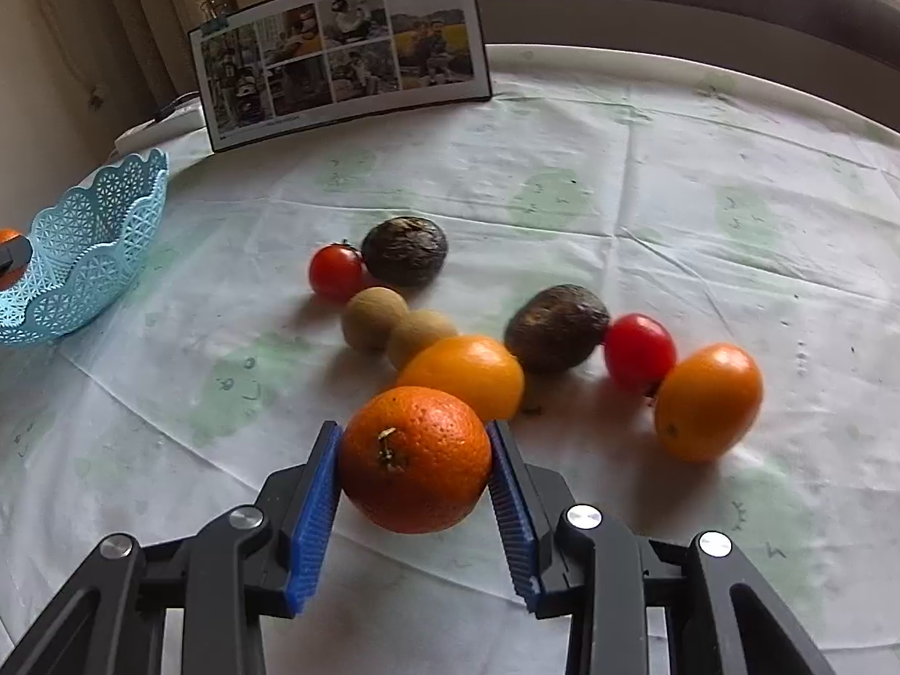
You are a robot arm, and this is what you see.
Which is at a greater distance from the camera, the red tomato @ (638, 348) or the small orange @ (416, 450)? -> The red tomato.
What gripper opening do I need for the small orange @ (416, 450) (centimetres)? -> About 3.5 centimeters.
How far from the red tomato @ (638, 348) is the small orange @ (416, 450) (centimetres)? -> About 9.1 centimeters.
